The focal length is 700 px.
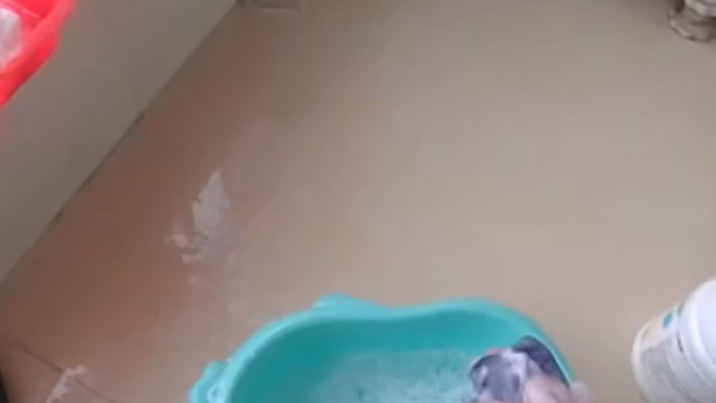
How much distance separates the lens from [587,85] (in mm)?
937

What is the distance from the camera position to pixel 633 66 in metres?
0.92

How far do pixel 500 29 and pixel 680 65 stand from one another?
226mm

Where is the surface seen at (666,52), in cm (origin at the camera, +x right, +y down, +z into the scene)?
(37.6, -18.0, 90.4)

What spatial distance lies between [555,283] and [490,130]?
0.22 meters

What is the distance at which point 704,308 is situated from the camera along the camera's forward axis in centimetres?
58.6

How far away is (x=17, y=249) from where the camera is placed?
739 mm

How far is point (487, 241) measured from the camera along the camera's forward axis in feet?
3.13

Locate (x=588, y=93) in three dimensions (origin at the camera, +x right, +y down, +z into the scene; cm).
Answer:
(29.3, -13.6, 93.5)

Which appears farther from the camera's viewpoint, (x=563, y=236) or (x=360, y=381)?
(x=563, y=236)

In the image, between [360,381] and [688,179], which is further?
[688,179]

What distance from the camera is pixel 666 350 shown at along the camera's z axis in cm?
61.8

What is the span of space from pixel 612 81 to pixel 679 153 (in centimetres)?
12.8

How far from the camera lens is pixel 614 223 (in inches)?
34.77

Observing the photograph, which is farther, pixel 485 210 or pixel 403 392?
pixel 485 210

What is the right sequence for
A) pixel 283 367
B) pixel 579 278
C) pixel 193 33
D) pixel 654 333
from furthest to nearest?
pixel 579 278 > pixel 193 33 > pixel 654 333 > pixel 283 367

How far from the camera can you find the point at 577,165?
92.4 centimetres

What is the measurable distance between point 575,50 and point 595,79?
48 mm

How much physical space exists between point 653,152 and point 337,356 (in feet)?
1.64

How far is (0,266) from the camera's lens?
73.3 centimetres

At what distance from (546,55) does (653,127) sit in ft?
0.56

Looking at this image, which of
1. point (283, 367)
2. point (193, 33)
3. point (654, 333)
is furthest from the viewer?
point (193, 33)

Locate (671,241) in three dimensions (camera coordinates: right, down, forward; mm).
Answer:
(358, 48, 834)
